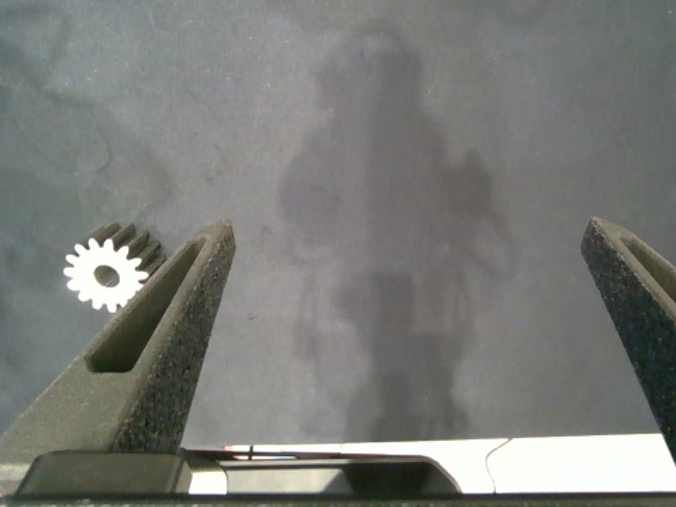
Which object, the spot at pixel <186, 102> or the spot at pixel <509, 414>, has more distance to the camera? -> spot at pixel <509, 414>
Which object, the spot at pixel <357, 255> or the spot at pixel <237, 466>, has more distance to the camera? -> spot at pixel <237, 466>
How far into the scene is the spot at pixel <621, 78>, counting from the camera? Answer in cm. Leave out the unit. -> 26.1
